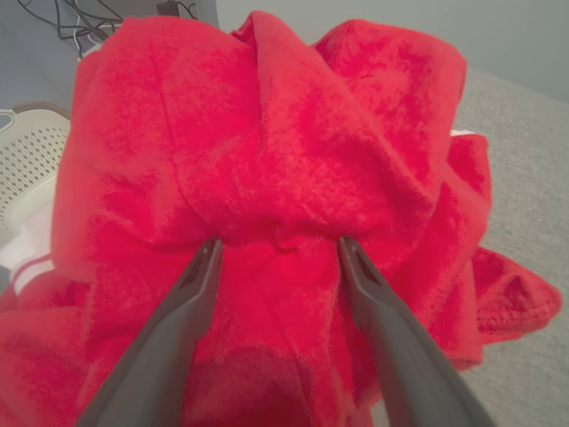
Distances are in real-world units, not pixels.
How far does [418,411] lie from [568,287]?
5.92 inches

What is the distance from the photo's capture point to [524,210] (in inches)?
6.61

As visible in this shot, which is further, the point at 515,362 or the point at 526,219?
the point at 526,219

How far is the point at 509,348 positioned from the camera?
12.6cm

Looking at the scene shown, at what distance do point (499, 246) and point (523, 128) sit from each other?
0.391 feet

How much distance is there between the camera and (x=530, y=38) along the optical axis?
0.426m

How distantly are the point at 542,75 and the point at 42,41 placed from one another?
133.6 centimetres

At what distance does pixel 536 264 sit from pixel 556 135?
13.0 centimetres

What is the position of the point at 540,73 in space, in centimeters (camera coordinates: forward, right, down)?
(45.2, 40.9, -22.4)

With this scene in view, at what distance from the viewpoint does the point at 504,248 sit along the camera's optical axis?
0.153 m

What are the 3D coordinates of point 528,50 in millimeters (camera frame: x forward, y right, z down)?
(438, 376, -252)

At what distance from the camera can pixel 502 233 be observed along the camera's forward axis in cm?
15.8

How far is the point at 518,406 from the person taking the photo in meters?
0.114

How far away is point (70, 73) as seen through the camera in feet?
2.773

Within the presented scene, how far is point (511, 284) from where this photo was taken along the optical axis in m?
0.116

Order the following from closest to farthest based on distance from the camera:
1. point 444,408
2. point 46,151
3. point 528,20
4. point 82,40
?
1. point 444,408
2. point 528,20
3. point 46,151
4. point 82,40

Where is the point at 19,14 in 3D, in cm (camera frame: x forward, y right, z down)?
(101.8, -95.3, -71.8)

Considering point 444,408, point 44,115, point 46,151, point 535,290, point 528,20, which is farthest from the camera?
point 46,151

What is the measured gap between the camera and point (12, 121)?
0.548m

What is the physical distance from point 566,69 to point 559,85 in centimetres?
2.7

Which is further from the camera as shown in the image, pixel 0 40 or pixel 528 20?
pixel 0 40

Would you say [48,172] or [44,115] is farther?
[48,172]

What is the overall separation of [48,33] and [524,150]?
1.342 meters
